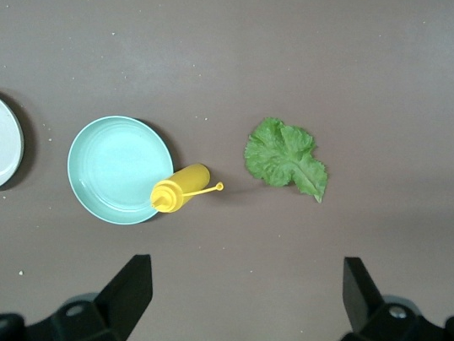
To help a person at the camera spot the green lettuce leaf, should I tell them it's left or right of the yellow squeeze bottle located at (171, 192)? right
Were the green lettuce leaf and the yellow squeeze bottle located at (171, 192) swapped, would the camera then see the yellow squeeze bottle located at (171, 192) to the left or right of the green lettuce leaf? right
